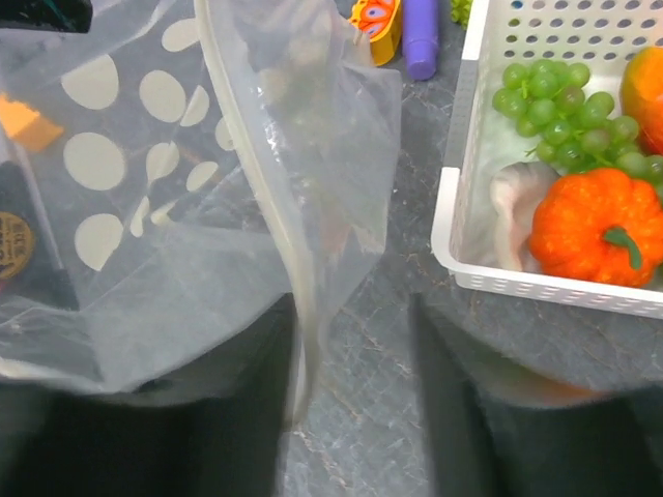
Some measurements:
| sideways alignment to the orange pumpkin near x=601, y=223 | right: 0.145 metres |
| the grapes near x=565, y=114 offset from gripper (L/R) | right: 0.147 metres |
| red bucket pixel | no red bucket in this image |
